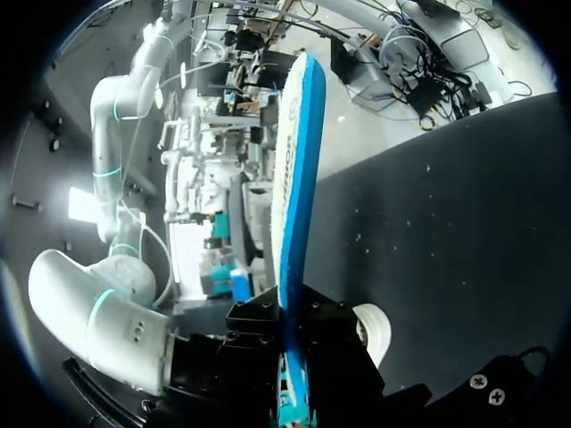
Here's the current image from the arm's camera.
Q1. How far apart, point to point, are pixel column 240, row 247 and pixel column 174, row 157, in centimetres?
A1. 89 cm

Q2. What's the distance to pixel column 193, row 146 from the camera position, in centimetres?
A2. 151 cm

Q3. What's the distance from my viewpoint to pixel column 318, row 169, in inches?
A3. 65 in

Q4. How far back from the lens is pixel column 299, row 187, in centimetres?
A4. 7 cm

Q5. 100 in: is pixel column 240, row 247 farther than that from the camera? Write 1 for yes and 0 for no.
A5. 0

